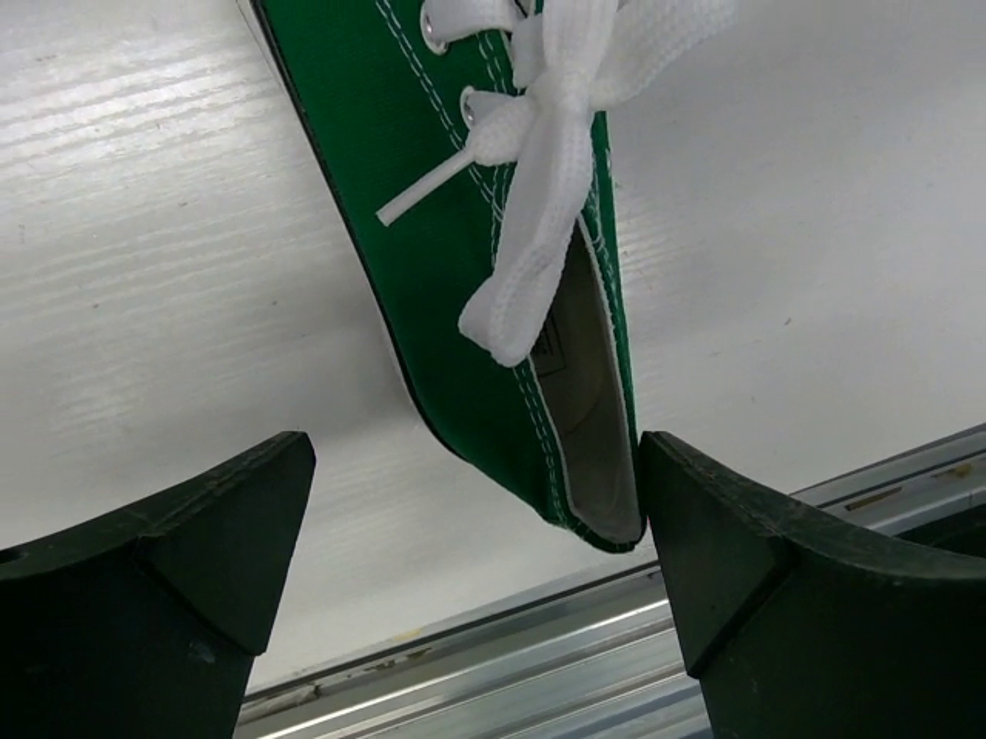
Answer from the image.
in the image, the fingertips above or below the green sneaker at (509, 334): Below.
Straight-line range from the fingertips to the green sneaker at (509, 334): 6 centimeters.
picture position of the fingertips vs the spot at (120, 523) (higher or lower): Higher.
